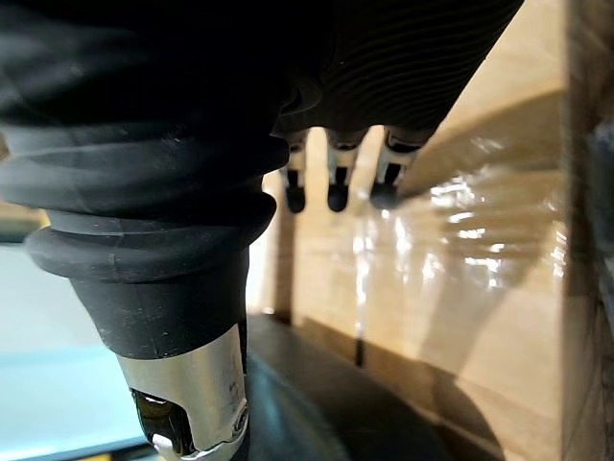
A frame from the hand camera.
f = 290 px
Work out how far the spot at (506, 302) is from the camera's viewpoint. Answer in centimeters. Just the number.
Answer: 14.1
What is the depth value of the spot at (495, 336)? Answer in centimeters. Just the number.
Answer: 14.5
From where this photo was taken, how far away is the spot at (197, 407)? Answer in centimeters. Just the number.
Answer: 7.4
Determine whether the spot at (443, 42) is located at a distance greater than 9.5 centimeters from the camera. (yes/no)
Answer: No.
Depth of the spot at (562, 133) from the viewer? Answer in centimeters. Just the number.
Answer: 12.4
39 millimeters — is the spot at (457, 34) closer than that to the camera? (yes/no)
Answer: No.
